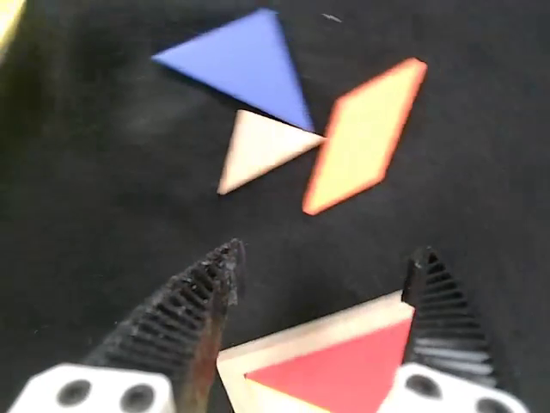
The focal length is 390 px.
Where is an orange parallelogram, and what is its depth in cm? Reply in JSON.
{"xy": [366, 132], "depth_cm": 16.7}
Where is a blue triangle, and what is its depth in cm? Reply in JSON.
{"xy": [245, 64], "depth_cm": 15.1}
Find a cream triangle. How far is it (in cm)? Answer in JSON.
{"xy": [258, 145], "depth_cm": 16.3}
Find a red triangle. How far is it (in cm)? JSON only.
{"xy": [345, 370], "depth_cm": 19.5}
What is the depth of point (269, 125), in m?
0.161
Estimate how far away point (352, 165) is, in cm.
17.0
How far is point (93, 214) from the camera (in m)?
0.167
